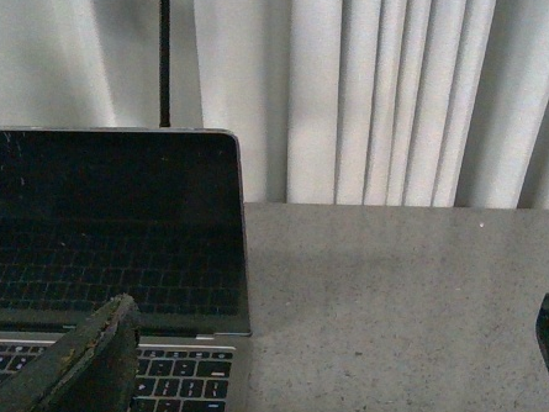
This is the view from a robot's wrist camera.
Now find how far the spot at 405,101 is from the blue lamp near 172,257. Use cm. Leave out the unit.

blue lamp not visible

